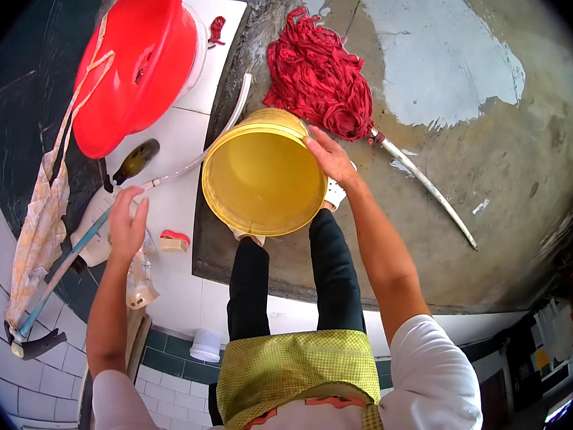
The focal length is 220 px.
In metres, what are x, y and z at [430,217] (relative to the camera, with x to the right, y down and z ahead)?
(0.607, 0.005, 0.788)

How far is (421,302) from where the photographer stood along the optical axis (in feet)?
0.796

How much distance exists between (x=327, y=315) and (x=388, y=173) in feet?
1.657

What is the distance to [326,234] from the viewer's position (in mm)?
610

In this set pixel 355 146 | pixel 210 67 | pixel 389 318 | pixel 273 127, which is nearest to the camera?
pixel 389 318

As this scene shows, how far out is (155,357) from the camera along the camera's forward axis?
131.7cm

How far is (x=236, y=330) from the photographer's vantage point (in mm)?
471

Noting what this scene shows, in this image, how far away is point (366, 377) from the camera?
332mm

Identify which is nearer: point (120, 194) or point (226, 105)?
point (120, 194)

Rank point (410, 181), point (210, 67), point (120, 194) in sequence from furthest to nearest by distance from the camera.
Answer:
point (410, 181)
point (210, 67)
point (120, 194)

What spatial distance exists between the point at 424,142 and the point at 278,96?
19.17 inches

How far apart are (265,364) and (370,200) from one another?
0.372 meters

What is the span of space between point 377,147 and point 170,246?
32.83 inches

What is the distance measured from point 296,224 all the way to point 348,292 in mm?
197

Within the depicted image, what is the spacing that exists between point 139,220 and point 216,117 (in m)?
0.390

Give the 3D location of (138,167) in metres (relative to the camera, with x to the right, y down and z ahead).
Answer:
(-0.407, -0.135, 0.495)

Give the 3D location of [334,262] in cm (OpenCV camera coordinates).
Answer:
(11.7, 11.5, 52.0)

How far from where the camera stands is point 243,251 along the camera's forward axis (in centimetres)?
67.7

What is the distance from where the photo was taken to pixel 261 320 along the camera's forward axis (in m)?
0.507

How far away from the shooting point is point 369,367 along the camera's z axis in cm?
34.4

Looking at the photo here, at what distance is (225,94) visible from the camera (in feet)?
1.743

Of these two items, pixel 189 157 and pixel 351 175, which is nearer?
pixel 351 175

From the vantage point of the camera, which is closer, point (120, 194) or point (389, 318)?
point (389, 318)
